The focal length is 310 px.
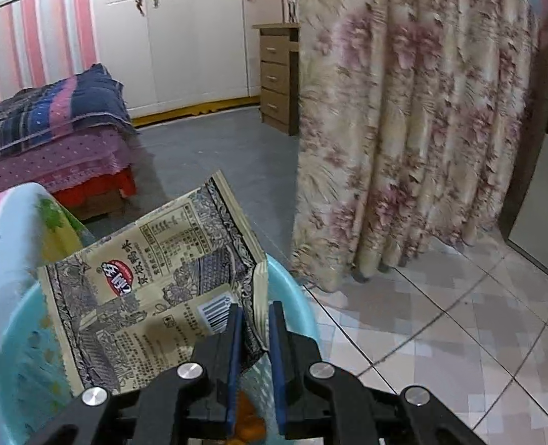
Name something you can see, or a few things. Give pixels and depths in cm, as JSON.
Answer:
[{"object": "snack wrapper", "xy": [156, 288], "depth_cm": 12.5}]

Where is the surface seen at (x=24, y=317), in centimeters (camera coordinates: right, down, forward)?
(-20.8, 8.0, 19.0)

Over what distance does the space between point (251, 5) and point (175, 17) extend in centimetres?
66.6

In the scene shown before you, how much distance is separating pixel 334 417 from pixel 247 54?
278.0cm

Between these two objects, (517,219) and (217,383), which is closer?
(217,383)

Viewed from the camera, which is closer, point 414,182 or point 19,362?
point 19,362

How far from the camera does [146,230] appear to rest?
0.139m

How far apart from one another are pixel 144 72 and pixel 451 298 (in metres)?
2.426

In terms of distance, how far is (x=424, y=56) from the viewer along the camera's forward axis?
0.544 m

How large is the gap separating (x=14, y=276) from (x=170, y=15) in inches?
95.10

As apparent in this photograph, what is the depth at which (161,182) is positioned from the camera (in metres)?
1.471

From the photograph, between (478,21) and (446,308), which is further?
(446,308)

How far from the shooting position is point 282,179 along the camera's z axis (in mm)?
1480

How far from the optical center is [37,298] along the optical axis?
20.9 cm

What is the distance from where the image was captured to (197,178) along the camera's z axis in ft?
4.902

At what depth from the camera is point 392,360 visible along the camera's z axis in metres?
0.686

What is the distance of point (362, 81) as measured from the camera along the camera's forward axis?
50.5 centimetres

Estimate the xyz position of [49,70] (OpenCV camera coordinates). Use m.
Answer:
(-2.032, -1.425, 2.058)
